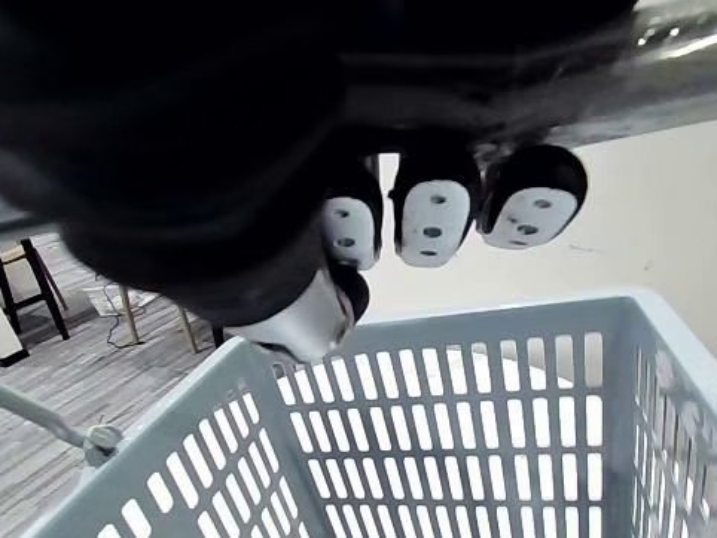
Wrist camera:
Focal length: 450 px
Question: What is the range offset of pixel (339, 308) behind pixel (478, 155)?
(a) 2.2 cm
(b) 4.2 cm
Answer: (a) 2.2 cm

Question: please estimate depth for pixel (603, 455)
(a) 27.2 cm
(b) 13.2 cm
(c) 19.0 cm
(d) 39.0 cm
Answer: (a) 27.2 cm

Question: Checking: how far is pixel (368, 511) from my camera right now?
(a) 23.0 cm
(b) 33.1 cm
Answer: (b) 33.1 cm

Question: Checking: how far is pixel (695, 79) from my camera right now?
(a) 7.3 cm
(b) 12.1 cm
Answer: (a) 7.3 cm

Question: Pixel (702, 402) and pixel (259, 425): which is further from the camera?
(a) pixel (259, 425)
(b) pixel (702, 402)
Answer: (a) pixel (259, 425)

Question: Using depth, how far is pixel (259, 425) from pixel (339, 308)?
(a) 23.6 cm
(b) 50.6 cm
(c) 34.5 cm
Answer: (a) 23.6 cm

